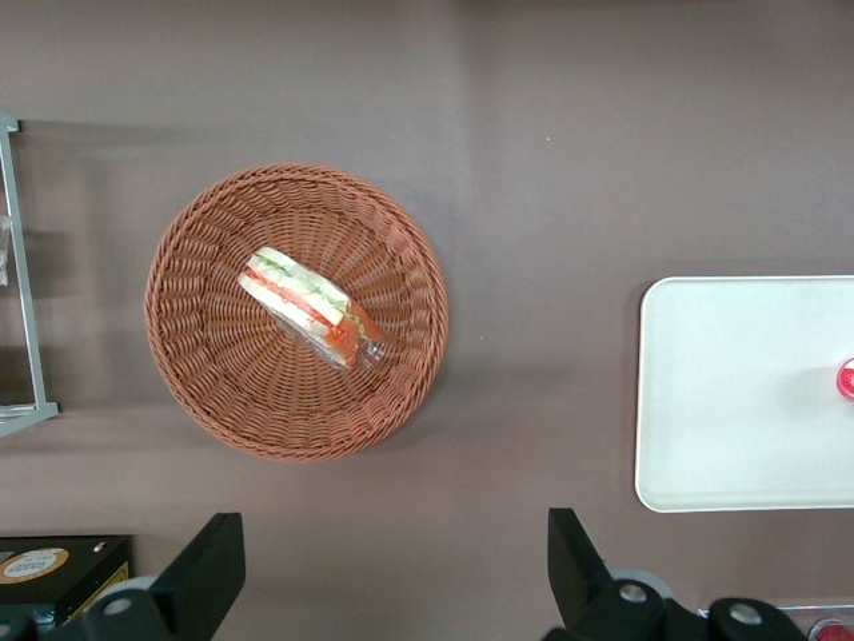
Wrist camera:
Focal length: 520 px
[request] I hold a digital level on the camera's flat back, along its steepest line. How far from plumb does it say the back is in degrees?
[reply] 85°
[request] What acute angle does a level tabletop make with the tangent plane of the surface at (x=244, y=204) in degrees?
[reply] 60°
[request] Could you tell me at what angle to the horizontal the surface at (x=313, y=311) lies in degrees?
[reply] 37°
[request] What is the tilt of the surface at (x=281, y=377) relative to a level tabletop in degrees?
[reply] 3°
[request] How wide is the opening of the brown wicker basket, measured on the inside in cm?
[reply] 27.4 cm
